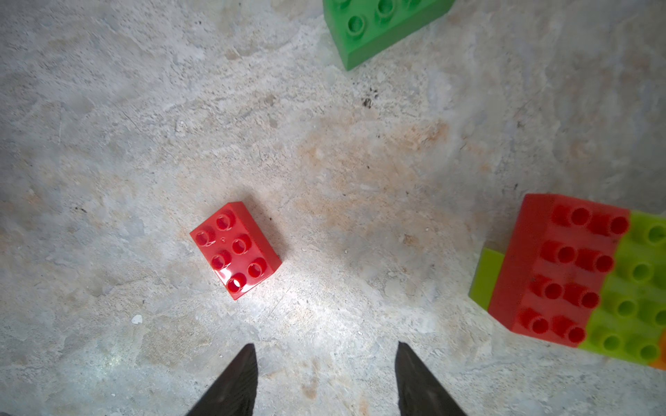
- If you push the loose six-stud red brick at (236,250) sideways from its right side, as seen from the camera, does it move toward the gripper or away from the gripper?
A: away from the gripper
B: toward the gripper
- A
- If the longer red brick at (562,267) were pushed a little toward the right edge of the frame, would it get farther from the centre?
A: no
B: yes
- B
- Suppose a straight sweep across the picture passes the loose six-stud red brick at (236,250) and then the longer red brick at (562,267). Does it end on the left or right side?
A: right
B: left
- A
